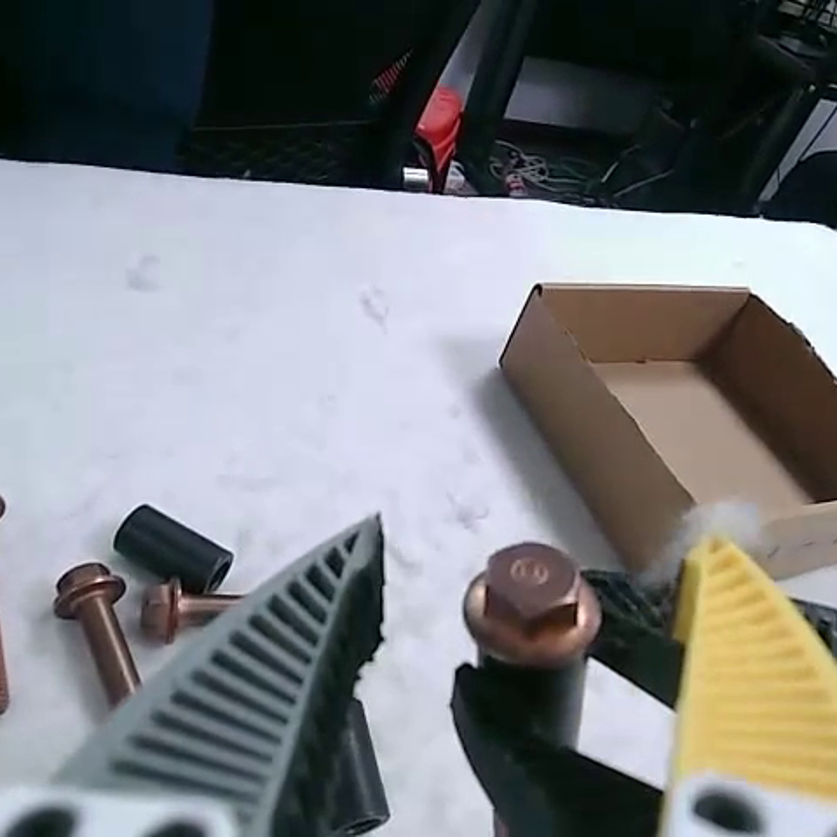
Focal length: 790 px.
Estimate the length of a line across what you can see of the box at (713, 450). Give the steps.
Actual span ~ 16.8 cm
Edges: (551, 286), (826, 564)
Span in the image = sqrt((826 - 551)**2 + (564 - 286)**2) = 391 px
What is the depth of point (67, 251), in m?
0.327
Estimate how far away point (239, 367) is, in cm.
31.4
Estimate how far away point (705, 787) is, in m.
0.074
